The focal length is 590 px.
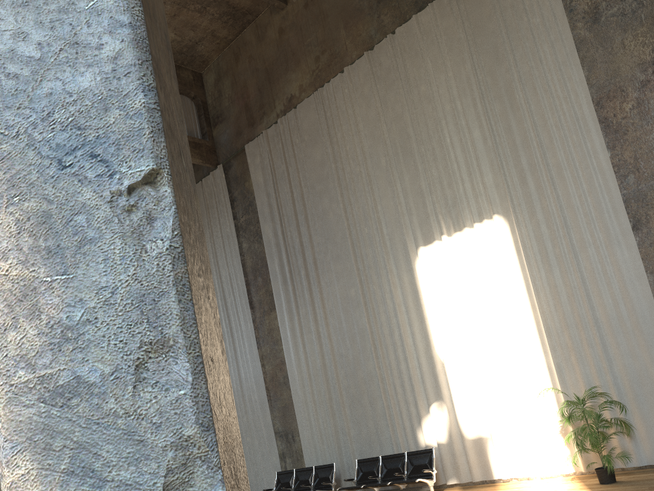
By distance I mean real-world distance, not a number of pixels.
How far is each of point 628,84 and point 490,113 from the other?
2.14 metres

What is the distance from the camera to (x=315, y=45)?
45.4 feet

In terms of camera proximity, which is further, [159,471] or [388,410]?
[388,410]

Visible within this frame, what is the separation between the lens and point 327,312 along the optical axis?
12.7 m

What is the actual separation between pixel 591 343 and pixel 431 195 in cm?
387

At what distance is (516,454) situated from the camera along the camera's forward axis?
9.47 meters

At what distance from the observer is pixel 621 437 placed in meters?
8.42

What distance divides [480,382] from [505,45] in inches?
223

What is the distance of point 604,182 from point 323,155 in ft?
19.5

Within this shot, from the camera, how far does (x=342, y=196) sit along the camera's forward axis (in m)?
12.7

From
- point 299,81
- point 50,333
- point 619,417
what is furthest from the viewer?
point 299,81

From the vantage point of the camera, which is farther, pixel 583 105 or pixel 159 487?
pixel 583 105

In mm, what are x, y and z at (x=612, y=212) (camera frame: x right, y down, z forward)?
(4238, -479, 8950)

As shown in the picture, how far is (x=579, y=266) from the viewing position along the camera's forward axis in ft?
30.0

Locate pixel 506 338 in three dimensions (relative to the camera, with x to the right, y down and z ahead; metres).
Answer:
(3.02, 1.55, 9.80)

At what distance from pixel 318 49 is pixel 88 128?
44.0ft

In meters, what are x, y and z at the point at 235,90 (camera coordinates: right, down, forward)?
(-2.34, -3.90, 15.75)

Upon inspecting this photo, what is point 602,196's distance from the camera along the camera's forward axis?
9.05 metres

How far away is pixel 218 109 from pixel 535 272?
32.6 feet

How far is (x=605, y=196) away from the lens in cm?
904

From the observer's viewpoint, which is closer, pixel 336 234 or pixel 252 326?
pixel 336 234

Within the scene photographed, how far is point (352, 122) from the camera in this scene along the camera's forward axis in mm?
12688

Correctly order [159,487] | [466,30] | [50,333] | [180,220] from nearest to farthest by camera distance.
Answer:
[159,487]
[50,333]
[180,220]
[466,30]
